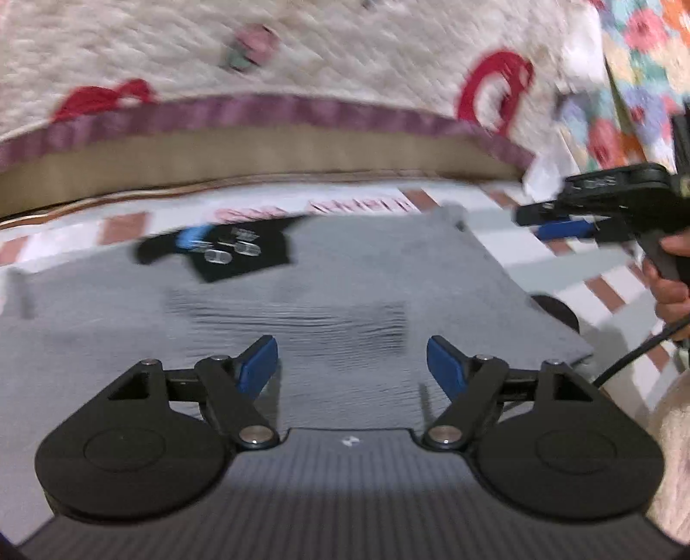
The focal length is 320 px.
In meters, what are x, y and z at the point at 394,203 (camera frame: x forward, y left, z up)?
(0.470, -0.067, 0.095)

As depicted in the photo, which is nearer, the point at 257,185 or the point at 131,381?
the point at 131,381

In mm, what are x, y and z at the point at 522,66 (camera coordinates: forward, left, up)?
(463, -331, 385)

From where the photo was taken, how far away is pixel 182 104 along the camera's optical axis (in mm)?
350

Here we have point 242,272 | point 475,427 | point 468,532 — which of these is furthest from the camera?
point 242,272

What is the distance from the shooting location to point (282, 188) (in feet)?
1.506

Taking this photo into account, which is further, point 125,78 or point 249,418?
point 125,78

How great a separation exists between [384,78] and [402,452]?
49.3 centimetres

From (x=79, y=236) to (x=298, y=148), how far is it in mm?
344

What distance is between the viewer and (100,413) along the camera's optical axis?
55 mm

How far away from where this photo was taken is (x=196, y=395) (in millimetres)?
88

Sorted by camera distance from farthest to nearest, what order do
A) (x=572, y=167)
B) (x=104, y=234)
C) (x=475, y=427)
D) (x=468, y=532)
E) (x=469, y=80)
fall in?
(x=572, y=167)
(x=469, y=80)
(x=104, y=234)
(x=475, y=427)
(x=468, y=532)

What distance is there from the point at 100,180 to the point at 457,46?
59.8 centimetres

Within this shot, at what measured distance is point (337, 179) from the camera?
0.503 metres

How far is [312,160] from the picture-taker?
1.586ft

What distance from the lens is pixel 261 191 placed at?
17.61 inches

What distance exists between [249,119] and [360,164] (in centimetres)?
19.9

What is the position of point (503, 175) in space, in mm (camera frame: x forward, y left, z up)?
(641, -343, 205)

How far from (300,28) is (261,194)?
0.245m

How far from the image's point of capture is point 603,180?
0.562 feet

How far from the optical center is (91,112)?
284 millimetres

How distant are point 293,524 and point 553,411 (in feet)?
0.205

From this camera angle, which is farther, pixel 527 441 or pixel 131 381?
pixel 131 381
